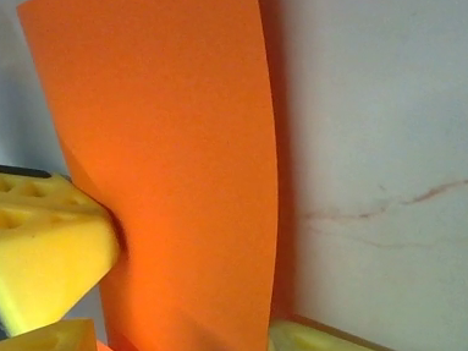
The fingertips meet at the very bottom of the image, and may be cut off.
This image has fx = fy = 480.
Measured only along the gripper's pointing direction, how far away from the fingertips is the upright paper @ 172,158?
2.4 cm
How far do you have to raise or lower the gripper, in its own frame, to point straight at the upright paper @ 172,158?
up by 2.8 cm
